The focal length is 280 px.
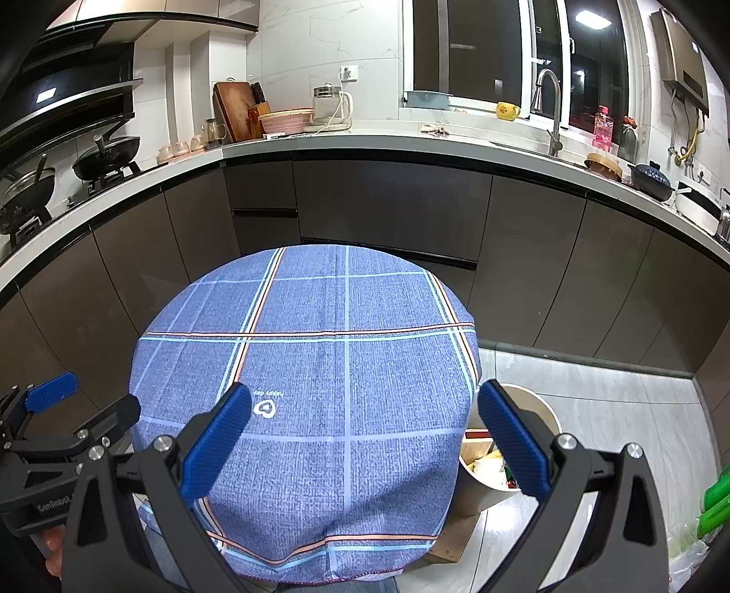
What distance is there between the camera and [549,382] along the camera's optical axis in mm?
959

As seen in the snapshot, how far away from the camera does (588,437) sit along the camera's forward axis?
721 millimetres

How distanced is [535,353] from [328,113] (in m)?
1.47

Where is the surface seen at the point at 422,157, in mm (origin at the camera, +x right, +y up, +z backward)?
(174, 449, -774)

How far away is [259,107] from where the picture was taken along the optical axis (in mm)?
1153

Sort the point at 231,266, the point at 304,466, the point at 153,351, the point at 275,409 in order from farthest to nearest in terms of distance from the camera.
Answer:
the point at 231,266 > the point at 153,351 > the point at 275,409 > the point at 304,466

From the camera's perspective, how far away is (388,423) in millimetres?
285

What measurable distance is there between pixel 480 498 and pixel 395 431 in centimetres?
22.9

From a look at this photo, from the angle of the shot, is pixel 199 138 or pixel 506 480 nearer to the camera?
pixel 506 480

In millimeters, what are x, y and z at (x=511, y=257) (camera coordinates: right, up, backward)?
(498, 158, -864)

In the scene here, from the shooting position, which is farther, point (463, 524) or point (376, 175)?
point (376, 175)

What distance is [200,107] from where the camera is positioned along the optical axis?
1068 mm

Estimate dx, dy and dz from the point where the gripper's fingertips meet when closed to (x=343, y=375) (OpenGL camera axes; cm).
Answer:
(-2.9, -5.4, -21.7)

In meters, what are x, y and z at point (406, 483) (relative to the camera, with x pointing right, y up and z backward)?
(0.040, -0.180, -0.238)

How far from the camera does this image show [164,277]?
833 mm

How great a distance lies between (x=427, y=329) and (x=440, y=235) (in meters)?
0.59

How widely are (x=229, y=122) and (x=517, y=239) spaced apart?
145.5 cm

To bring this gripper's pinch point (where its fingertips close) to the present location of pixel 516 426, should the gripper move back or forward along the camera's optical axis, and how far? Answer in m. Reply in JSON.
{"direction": "back", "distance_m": 0.056}

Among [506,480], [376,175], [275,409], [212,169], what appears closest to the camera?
[275,409]

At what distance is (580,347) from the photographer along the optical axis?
95.7cm

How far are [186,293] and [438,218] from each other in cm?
76.2

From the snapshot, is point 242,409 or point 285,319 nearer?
point 242,409

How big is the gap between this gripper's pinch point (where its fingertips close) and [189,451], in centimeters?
8.6

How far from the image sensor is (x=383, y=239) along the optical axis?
989 millimetres

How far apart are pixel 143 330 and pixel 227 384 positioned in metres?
0.75

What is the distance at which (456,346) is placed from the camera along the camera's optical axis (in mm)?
377

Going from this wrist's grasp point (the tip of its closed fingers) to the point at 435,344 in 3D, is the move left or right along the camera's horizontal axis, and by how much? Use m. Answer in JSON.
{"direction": "right", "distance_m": 0.097}
